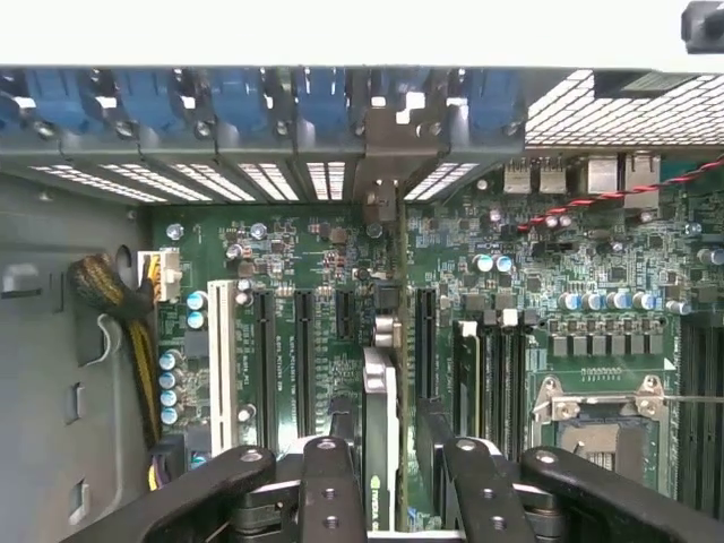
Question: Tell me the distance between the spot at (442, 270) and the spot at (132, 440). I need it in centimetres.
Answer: 17

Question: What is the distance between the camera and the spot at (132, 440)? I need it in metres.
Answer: 0.21

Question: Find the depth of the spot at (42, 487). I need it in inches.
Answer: 6

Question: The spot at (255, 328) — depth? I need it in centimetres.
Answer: 22

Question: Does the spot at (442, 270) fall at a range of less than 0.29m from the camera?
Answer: Yes.

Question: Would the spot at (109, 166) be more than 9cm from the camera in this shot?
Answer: Yes.

